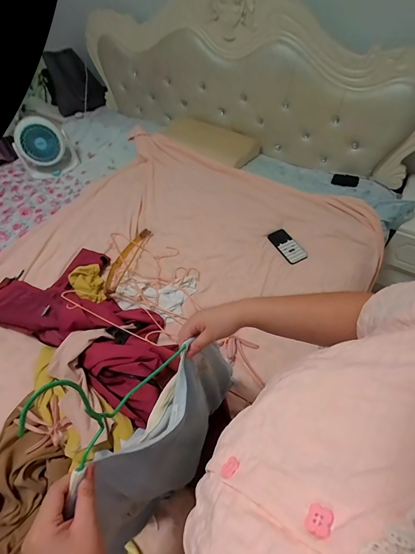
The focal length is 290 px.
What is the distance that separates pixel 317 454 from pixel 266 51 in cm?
135.5

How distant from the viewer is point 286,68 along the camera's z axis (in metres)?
1.12

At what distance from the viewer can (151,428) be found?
484mm

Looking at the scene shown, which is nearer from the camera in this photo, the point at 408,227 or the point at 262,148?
the point at 408,227

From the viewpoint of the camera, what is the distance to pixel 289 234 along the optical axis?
43.28 inches

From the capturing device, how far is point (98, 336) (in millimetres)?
786

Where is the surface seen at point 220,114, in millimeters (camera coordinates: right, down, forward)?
(61, -747, 1356)

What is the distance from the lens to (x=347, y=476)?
0.18 meters

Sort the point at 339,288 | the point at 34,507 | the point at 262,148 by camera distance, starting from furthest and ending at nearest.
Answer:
the point at 262,148 > the point at 339,288 > the point at 34,507

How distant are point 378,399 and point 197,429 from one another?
42.1cm

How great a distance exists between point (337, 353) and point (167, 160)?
4.039 ft

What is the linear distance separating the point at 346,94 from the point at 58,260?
47.20 inches

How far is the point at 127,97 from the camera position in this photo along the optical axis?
62.35 inches

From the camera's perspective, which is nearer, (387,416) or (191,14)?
(387,416)

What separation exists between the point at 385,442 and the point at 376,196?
1160 millimetres

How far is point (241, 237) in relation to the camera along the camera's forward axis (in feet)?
3.69

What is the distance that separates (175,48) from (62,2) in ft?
2.05

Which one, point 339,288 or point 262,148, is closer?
point 339,288

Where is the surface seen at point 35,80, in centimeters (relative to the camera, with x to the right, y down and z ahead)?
(-110.9, -126.5, 190.0)

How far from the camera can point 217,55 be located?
1218 mm

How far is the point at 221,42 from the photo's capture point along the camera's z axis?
1.19 metres

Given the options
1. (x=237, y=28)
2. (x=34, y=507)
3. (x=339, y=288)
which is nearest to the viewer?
(x=34, y=507)

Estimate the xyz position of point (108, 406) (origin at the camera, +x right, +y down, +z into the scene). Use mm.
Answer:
(-239, 315, 714)
